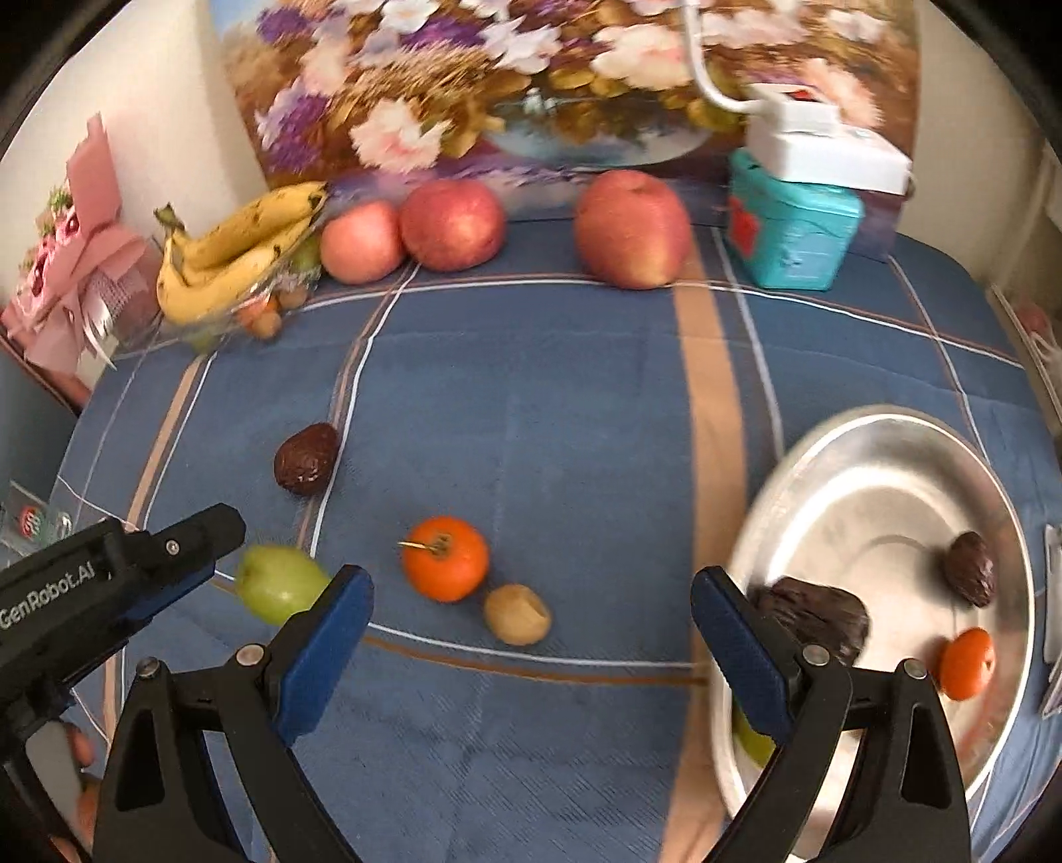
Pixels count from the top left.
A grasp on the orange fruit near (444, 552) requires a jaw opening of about 3.4 cm.
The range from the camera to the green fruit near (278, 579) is 14.0 cm.
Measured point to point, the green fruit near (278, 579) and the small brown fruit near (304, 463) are 6.7 cm apart.
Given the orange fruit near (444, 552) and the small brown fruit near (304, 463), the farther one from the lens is the small brown fruit.
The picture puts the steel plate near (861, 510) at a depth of 15.1 cm.
